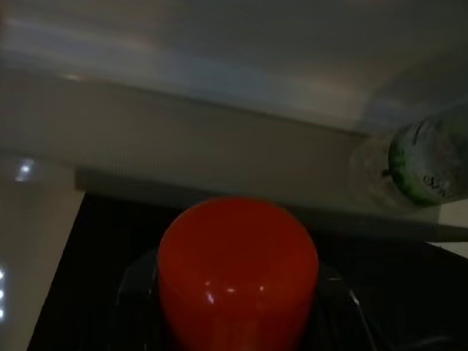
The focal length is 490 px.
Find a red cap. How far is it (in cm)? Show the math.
Position in the image: (239, 262)
Endpoints: (160, 299), (303, 325)
Size in pixels = sqrt((303 - 160)^2 + (325 - 299)^2) = 145 px
True size: about 2.2 cm
Depth = focal length * true size / size in pixels = 490 * 2.2 / 145 = 7.4 cm
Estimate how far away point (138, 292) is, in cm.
7.6
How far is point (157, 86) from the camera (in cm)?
39.1
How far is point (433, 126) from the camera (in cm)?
33.4
